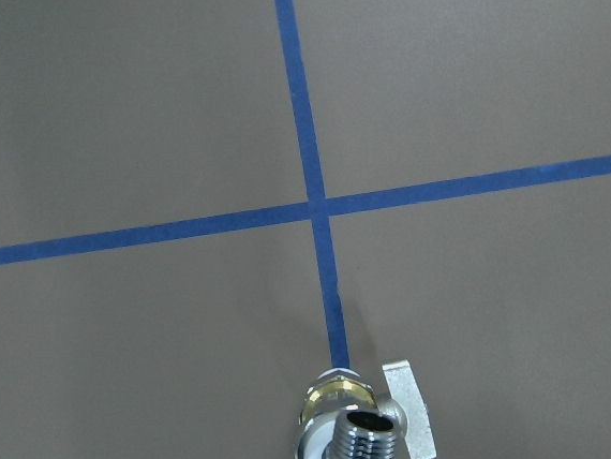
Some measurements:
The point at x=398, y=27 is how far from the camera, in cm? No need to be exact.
27 centimeters.
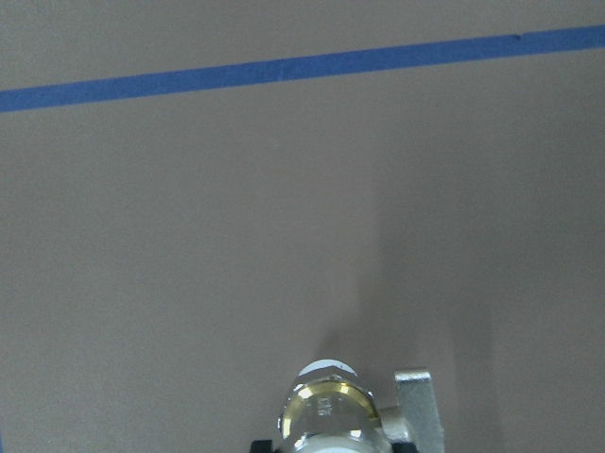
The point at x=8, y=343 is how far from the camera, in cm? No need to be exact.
22 centimeters.
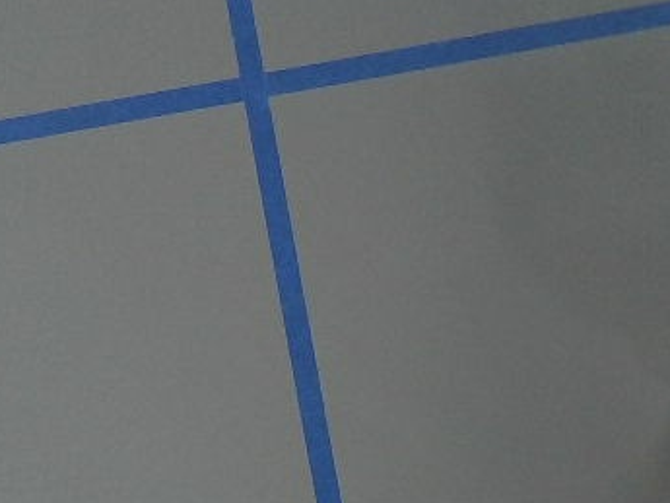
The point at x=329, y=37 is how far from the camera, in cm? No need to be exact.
38 centimeters.
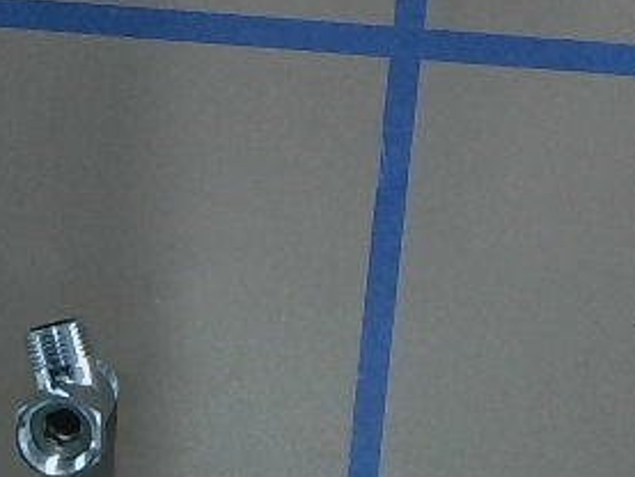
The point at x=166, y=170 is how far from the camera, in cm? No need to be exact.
34 centimeters.
